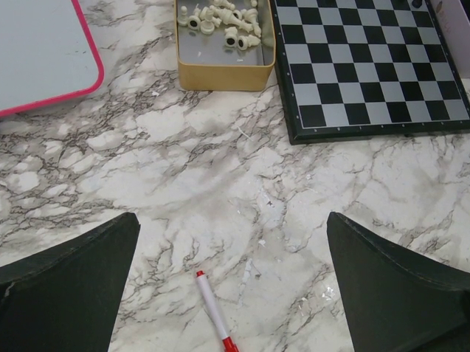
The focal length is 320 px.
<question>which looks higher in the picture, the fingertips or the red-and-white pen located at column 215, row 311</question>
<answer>The fingertips.</answer>
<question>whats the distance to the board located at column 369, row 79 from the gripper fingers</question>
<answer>37.5 centimetres.</answer>
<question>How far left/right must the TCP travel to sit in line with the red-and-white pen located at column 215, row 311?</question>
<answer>Left by 2.5 centimetres.</answer>
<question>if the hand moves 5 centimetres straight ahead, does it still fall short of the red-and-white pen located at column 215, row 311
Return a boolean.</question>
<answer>False</answer>
